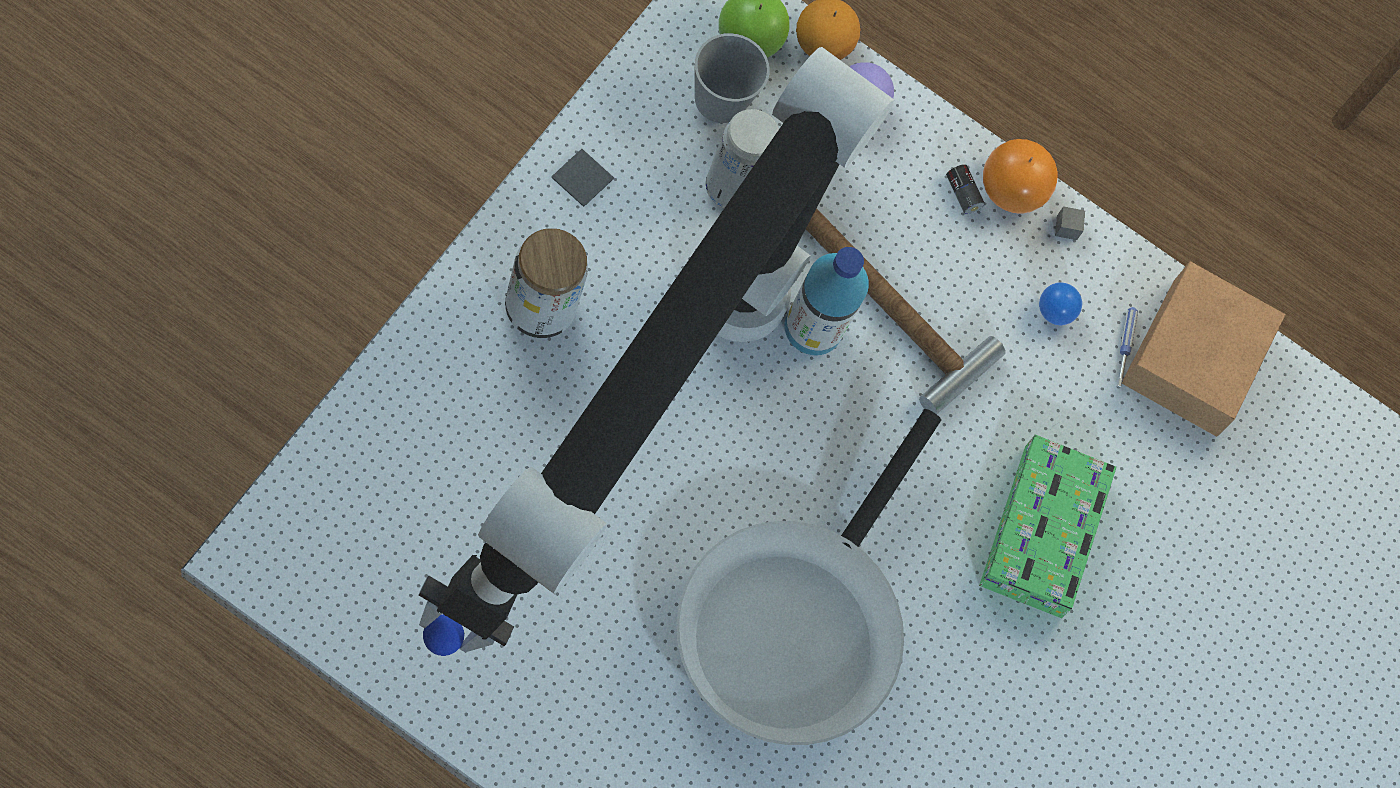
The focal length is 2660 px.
Taking its longest dimension, the box at (x=1048, y=526) measures about 0.18 m.
Measured across, the box at (x=1048, y=526) comes to 0.10 m.
Of the block at (x=1070, y=223) and the ball at (x=443, y=636), the lower depth value goes to the ball.
The depth of the box at (x=1048, y=526) is 2.84 m.
